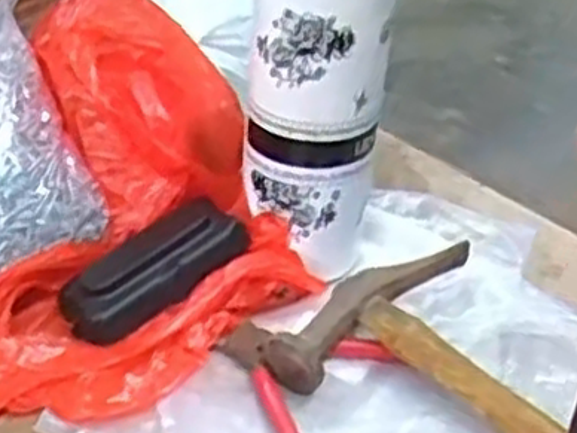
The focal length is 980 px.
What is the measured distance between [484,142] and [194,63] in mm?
1775

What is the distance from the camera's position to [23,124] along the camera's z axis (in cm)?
53.2

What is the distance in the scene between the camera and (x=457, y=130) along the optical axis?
2.26 m

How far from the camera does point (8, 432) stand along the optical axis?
48.0 centimetres

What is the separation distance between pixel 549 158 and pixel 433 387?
5.939 feet

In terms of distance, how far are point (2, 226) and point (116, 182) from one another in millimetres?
79

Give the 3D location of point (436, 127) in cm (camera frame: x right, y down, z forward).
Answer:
(34.0, -20.6, 229.4)

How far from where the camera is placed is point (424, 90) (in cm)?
237.4

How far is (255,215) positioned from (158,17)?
0.424 feet

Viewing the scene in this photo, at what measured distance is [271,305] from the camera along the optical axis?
0.56 m

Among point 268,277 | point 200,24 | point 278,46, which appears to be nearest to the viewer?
point 278,46

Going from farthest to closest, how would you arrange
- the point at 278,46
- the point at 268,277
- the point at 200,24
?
the point at 200,24, the point at 268,277, the point at 278,46

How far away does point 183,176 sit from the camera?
55.9 cm

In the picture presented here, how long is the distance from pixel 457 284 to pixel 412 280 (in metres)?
0.03

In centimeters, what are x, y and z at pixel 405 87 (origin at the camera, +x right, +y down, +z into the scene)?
(27.7, -30.8, 235.7)

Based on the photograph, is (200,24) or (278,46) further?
(200,24)

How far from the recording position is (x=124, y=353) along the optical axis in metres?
0.52

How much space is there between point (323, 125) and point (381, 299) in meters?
0.10

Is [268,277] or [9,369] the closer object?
[9,369]

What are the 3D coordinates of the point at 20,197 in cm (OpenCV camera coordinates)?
(-14.4, -1.0, 51.8)

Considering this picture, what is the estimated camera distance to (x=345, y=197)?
0.56m

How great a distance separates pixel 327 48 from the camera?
0.49 meters
